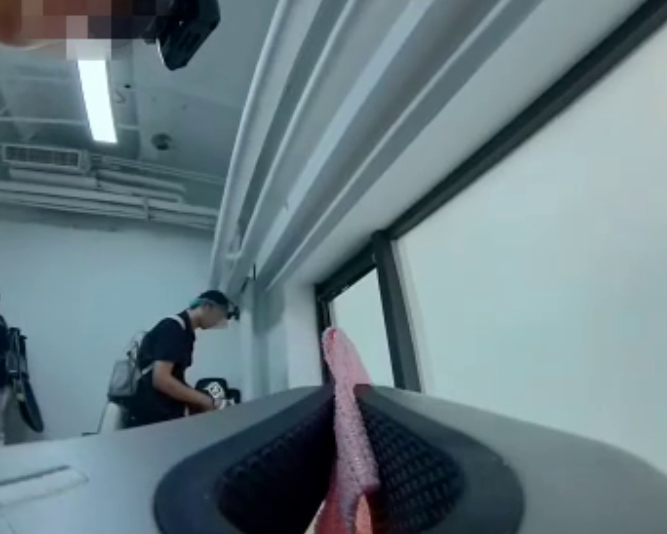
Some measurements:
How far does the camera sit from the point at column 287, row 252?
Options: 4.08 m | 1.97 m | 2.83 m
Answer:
1.97 m
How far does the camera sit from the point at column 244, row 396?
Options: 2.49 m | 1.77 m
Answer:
2.49 m
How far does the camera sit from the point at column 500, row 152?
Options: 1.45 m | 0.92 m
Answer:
0.92 m
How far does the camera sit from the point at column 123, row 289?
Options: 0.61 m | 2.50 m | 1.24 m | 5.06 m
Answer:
2.50 m
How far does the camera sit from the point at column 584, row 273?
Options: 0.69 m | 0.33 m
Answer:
0.69 m
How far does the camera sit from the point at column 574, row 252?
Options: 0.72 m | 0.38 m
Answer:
0.72 m
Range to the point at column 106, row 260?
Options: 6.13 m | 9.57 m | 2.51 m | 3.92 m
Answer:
2.51 m
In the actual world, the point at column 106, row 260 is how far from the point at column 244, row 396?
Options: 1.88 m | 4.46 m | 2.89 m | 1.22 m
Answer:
1.88 m
